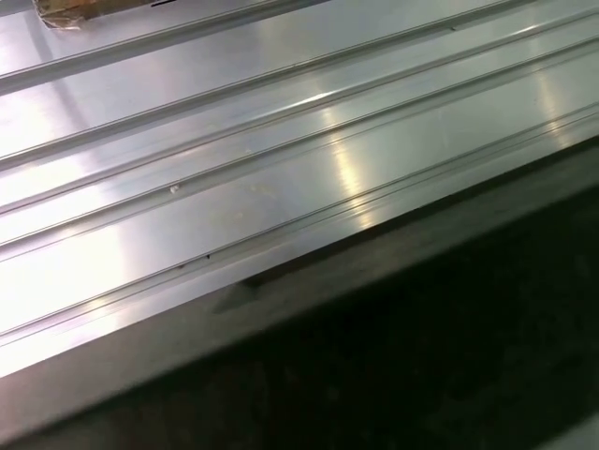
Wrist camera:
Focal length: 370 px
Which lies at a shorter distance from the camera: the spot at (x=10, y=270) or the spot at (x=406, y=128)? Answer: The spot at (x=10, y=270) is closest.
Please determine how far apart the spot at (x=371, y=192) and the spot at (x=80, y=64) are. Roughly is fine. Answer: Roughly 167 millimeters.
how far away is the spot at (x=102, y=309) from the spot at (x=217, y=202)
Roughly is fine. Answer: They're about 78 millimeters apart.
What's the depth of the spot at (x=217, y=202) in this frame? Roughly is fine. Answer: Approximately 194 millimeters.
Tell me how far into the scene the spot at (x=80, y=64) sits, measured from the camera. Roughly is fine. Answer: 190 millimeters.
